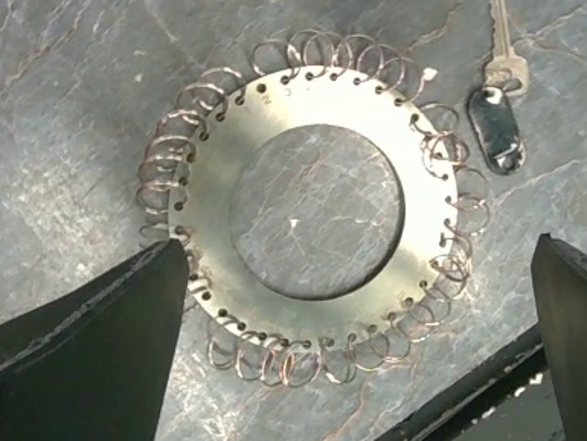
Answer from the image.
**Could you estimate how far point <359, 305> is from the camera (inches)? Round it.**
Roughly 13 inches.

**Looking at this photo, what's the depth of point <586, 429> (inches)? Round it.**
It's about 5 inches away.

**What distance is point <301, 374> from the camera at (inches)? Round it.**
Depth: 13 inches.

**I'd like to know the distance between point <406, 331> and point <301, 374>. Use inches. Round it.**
It comes to 2 inches.

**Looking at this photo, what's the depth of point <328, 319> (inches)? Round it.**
Looks like 13 inches.

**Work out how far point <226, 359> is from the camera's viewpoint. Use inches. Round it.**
The camera is 13 inches from point <226, 359>.

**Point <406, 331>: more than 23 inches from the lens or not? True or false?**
False

